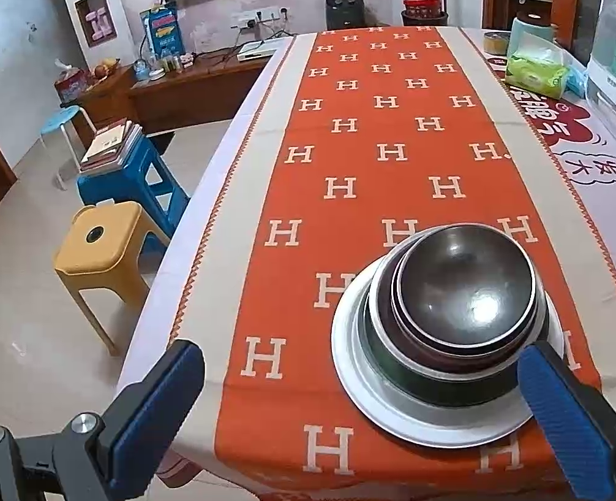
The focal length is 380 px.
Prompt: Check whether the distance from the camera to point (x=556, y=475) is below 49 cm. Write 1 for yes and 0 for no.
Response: 1

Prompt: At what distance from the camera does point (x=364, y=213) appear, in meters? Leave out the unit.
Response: 0.484

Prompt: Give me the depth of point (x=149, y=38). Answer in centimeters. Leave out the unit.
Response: 214.6

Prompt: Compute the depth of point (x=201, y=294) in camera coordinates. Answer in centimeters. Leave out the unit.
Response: 44.2

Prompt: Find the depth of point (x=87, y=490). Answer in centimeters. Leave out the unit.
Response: 5.2

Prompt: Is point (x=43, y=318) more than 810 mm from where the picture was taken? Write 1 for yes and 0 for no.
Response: 1

